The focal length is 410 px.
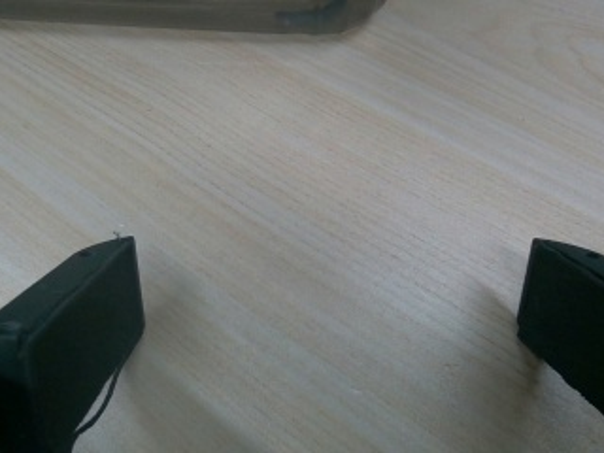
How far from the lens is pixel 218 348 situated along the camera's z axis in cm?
9.6

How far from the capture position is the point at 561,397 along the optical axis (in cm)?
9.3

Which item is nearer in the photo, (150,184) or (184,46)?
(150,184)

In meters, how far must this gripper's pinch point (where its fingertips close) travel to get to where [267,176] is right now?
0.027

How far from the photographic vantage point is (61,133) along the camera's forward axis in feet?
0.409

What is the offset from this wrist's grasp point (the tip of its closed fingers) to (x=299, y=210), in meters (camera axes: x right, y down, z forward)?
(-0.007, -0.011, 0.001)

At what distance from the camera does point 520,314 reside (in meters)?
0.099

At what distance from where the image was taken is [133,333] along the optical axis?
0.085 metres

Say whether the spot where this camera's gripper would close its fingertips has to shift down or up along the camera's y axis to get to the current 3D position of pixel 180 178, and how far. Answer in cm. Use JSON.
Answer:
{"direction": "up", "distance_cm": 2.0}

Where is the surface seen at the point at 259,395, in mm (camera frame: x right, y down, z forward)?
(-10, 38, 92)

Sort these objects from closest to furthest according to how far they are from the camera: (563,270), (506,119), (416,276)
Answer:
(563,270)
(416,276)
(506,119)

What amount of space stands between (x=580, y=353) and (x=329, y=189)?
69 millimetres

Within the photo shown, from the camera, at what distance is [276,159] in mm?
121

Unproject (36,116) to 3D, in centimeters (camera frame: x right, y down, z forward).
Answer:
(-8.4, -3.5, 12.8)

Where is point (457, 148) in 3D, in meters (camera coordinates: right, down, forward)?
(0.047, -0.024, 0.124)

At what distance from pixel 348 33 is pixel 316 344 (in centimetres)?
11.0

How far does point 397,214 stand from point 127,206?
0.246ft

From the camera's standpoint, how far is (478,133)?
0.416 ft

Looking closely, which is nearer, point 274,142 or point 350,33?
point 274,142

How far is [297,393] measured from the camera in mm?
92

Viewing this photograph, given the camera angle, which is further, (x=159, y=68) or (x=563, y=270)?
(x=159, y=68)

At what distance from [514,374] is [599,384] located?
0.088ft

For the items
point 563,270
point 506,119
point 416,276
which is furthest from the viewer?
point 506,119

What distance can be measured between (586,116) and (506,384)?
0.298 ft

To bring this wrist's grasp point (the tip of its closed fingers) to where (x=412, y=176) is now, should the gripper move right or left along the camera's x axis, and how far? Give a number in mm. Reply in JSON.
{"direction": "right", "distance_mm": 25}

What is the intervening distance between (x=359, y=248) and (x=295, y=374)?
36 millimetres

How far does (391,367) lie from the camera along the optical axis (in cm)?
9.5
